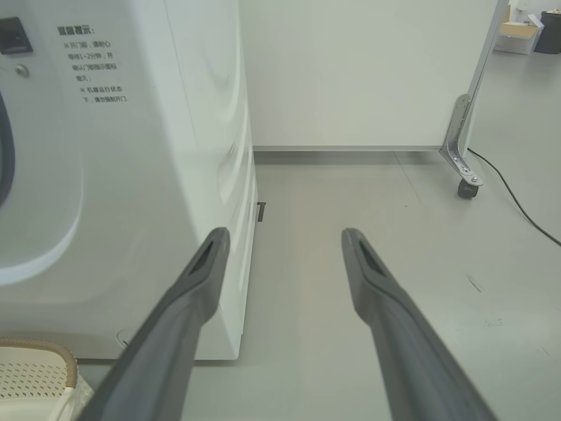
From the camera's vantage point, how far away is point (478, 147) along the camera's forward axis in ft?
3.18

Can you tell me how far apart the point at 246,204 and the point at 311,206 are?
0.800 ft

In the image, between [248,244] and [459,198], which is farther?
[459,198]

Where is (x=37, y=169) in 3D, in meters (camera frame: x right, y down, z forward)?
(-0.200, -0.034, 0.227)

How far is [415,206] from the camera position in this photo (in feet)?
2.38

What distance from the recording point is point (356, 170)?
2.896 feet

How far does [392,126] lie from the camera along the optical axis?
79.4 centimetres

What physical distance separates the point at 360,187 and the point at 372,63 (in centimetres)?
30.3

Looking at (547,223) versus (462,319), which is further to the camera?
(547,223)

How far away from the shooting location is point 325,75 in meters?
0.72

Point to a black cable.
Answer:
[555, 240]

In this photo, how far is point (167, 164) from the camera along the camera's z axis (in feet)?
0.69

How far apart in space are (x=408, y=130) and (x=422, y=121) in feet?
0.13

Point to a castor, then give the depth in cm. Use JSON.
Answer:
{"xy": [467, 186], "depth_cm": 72.3}

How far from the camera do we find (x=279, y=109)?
2.539 ft

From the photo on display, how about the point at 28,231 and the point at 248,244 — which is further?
the point at 248,244

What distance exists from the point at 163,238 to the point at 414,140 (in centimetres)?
77.3

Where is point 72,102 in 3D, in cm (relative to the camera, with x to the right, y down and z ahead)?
(-13.3, -6.9, 18.1)

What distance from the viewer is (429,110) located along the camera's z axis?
770mm
